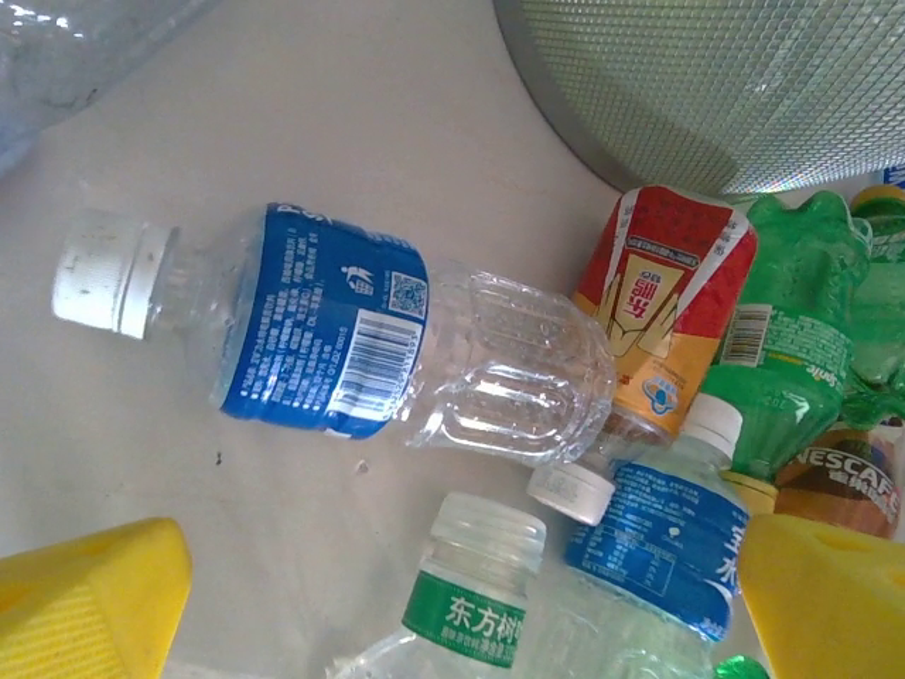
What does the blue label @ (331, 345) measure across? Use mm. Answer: Approx. 43 millimeters
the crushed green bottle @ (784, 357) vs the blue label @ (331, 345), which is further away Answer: The crushed green bottle
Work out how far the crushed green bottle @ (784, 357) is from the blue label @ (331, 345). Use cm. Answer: Approx. 20.1 centimeters
